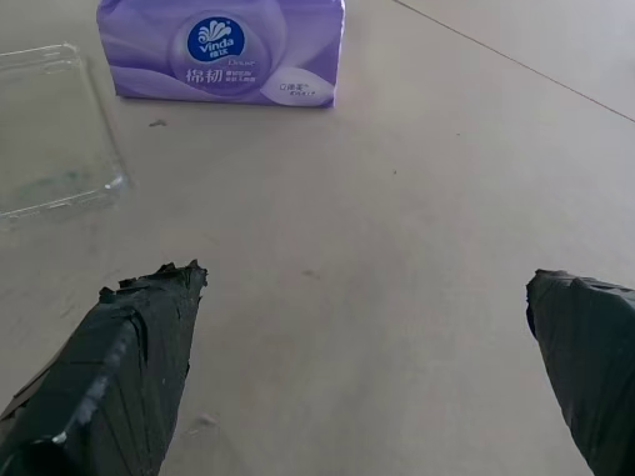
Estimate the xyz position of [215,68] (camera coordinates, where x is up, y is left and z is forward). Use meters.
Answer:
(0.083, 0.050, 0.242)

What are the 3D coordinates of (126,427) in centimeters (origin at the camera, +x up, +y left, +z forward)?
(-2.5, 2.5, 6.4)

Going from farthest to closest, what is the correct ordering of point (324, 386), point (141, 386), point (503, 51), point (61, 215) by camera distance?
point (503, 51), point (61, 215), point (324, 386), point (141, 386)

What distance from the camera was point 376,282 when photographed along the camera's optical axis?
0.191m

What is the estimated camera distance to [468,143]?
9.91 inches

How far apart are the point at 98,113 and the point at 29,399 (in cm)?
22.2

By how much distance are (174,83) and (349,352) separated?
16.3 cm

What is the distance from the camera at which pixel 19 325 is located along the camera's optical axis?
0.571 ft

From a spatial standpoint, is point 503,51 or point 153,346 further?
point 503,51

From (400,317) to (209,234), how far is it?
0.085 meters

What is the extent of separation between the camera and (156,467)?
0.076 m

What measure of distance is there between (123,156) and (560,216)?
0.204m

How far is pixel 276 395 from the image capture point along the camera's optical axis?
159 mm

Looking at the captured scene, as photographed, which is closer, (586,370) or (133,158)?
(586,370)

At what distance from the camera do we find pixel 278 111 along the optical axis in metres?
0.258

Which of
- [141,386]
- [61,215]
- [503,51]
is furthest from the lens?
[503,51]

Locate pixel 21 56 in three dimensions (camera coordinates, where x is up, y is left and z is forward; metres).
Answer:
(0.103, 0.167, 0.276)

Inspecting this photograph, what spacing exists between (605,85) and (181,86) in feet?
0.821

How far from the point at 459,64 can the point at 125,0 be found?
191 mm

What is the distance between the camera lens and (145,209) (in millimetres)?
213

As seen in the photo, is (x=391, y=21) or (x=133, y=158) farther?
(x=391, y=21)

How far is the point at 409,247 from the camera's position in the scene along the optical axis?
0.204 meters

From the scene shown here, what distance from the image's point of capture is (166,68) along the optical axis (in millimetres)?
241
